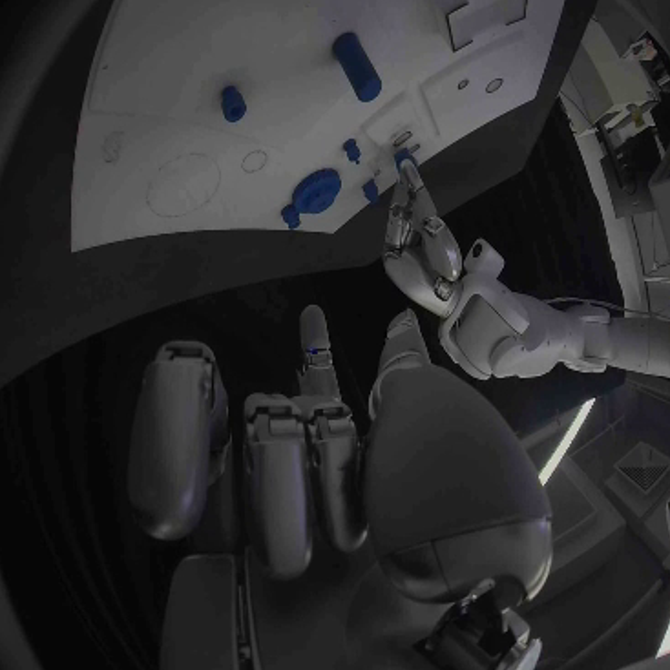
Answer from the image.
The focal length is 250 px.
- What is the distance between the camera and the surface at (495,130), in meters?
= 0.301
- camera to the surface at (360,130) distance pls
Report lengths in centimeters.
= 22.4
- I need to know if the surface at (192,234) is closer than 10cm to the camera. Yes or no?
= No.
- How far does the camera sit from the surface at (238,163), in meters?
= 0.189
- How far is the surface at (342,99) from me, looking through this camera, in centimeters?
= 17.7
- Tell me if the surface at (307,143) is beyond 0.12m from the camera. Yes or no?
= Yes.
